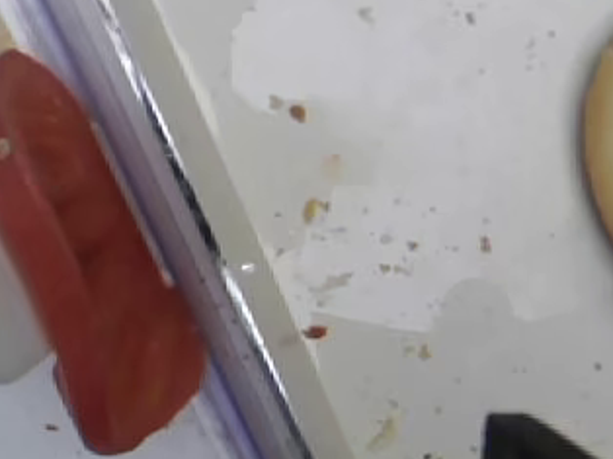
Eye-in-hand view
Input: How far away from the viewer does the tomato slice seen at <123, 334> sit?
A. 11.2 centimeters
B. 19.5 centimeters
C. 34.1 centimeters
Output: B
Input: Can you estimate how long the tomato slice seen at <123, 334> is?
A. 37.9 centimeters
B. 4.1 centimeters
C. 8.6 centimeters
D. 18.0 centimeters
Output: C
